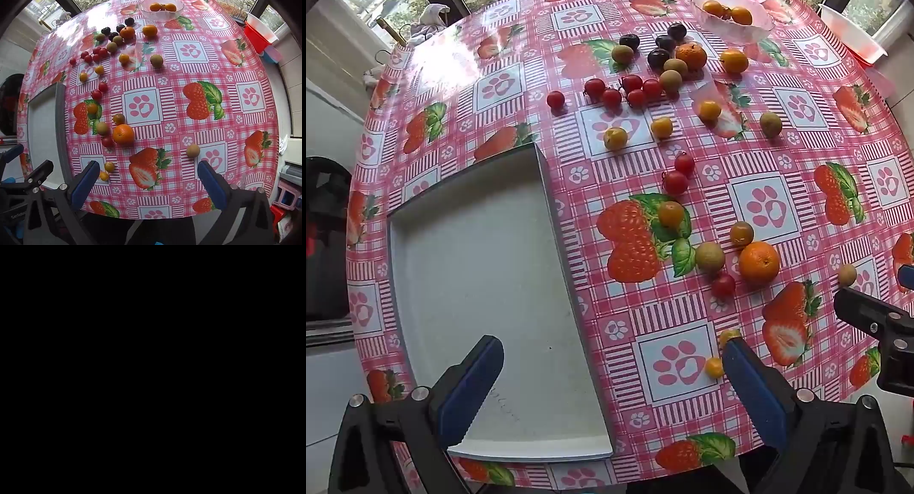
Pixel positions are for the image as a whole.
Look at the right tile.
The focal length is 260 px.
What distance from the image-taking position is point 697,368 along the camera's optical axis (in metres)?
0.215

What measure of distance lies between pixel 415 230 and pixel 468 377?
272 mm

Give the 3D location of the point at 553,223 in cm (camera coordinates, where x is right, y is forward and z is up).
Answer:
(-4.8, 22.1, 2.0)

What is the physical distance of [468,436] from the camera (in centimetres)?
21.6

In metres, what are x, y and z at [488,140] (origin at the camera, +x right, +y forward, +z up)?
(-0.142, 0.268, 0.127)

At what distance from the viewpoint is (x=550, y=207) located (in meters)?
0.223

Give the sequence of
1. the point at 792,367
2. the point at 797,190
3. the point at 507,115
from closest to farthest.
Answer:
the point at 792,367 < the point at 797,190 < the point at 507,115

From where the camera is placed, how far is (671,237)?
0.771 feet

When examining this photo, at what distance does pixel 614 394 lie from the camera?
218mm

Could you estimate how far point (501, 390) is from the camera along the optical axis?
0.222 m

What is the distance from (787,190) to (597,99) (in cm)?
23.0

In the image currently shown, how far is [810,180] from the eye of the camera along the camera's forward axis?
0.231m

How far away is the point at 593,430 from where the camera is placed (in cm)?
21.1

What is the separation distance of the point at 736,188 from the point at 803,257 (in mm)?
102

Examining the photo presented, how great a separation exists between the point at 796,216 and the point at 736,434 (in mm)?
237

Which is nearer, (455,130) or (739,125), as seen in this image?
(739,125)
